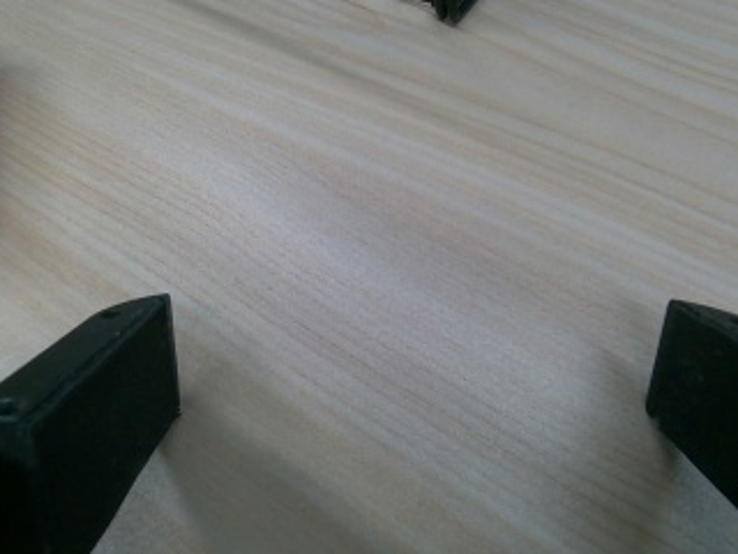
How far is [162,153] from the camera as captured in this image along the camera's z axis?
0.414 feet

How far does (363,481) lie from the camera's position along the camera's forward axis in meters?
0.092

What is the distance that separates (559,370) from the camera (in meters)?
0.101

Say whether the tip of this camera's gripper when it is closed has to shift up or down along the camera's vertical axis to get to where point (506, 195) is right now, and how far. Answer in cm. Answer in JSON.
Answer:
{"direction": "up", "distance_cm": 2.6}

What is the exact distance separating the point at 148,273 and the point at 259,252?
25 mm

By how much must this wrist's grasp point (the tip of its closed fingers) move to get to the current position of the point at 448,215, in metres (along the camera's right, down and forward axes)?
(0.012, -0.021, 0.005)

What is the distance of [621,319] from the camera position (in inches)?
4.20

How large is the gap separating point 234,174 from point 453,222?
55 millimetres

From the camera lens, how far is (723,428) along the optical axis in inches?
2.78

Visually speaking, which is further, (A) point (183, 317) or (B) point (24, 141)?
(B) point (24, 141)

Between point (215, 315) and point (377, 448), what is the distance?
4.4 centimetres

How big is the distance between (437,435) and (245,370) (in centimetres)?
4.0

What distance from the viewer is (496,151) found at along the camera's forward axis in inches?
4.99

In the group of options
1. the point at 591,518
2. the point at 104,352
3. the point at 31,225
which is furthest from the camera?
the point at 31,225

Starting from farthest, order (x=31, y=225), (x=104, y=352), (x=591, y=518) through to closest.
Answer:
(x=31, y=225) > (x=591, y=518) > (x=104, y=352)

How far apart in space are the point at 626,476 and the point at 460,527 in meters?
0.032

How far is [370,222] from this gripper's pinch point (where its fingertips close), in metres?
0.021

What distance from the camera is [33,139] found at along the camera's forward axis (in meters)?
0.128

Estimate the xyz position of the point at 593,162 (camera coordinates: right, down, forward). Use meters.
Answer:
(0.056, -0.028, 0.125)

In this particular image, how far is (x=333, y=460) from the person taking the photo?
0.093m

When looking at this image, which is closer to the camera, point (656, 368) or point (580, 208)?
point (656, 368)

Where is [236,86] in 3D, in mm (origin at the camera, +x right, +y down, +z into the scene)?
(-36, -52, 137)

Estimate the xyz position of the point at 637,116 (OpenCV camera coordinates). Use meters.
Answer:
(0.071, -0.042, 0.132)

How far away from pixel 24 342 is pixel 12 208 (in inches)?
1.43

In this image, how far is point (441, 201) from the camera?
120 millimetres

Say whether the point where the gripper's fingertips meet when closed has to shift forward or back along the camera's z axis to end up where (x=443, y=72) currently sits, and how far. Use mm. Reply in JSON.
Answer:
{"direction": "forward", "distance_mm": 27}

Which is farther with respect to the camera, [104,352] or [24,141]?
[24,141]
